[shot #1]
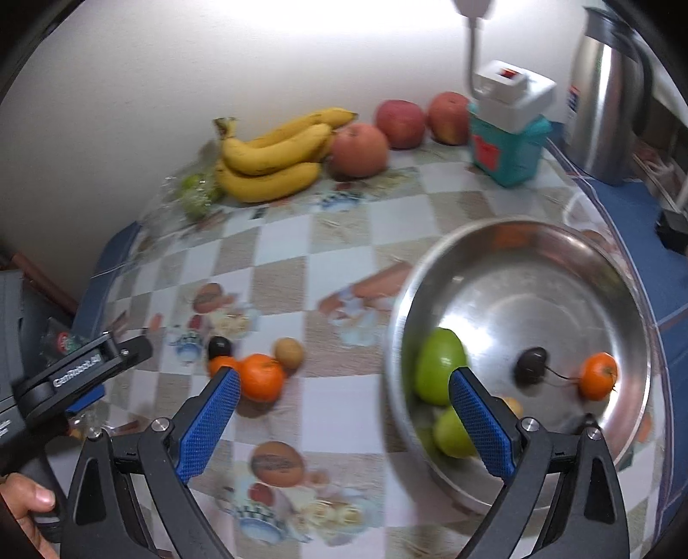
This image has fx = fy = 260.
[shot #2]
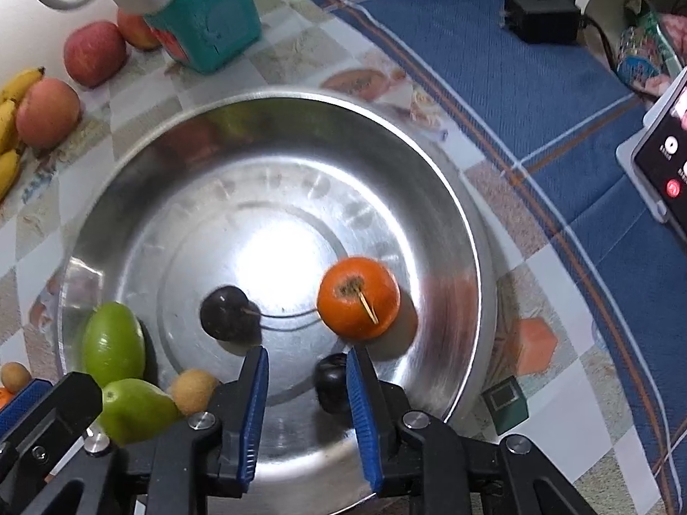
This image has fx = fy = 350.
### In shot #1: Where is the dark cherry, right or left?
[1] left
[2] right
[2] right

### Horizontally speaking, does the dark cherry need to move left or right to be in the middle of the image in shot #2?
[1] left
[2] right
[2] right

